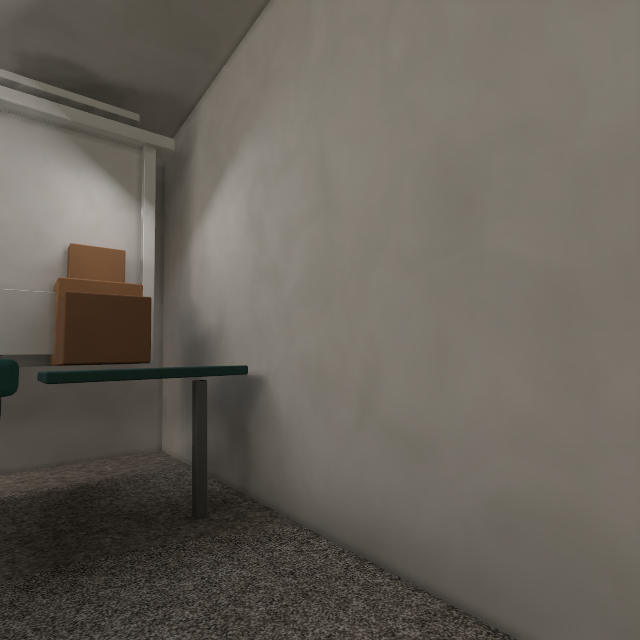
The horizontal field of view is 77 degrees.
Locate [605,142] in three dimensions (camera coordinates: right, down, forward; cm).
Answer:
(68.5, -42.6, 96.1)

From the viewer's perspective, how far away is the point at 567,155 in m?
1.027

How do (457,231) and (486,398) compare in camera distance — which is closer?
(486,398)

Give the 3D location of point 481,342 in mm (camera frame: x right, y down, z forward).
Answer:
(482, 67, 1195)

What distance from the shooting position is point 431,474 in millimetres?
1317

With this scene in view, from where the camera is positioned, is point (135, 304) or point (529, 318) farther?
point (135, 304)

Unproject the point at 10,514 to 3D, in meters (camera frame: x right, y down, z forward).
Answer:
(-1.641, 1.031, 2.124)

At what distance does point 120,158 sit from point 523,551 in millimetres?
3448

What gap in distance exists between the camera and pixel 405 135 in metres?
1.464

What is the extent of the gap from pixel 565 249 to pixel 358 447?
101.3 cm

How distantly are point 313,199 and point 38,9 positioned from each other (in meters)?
2.080

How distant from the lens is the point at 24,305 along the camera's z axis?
8.096 ft

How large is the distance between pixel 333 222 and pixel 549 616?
1503mm

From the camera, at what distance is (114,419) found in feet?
11.170

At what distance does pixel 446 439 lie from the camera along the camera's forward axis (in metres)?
1.277

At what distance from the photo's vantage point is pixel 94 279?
9.145 feet

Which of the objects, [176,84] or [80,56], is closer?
[80,56]

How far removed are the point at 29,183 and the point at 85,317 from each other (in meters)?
1.243

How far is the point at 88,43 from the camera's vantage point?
2.595m

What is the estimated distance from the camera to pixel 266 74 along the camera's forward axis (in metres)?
2.324

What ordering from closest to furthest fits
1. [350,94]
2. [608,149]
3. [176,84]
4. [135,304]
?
[608,149]
[350,94]
[135,304]
[176,84]

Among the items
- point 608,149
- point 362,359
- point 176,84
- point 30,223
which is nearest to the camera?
point 608,149

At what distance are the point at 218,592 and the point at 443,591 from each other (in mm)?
736
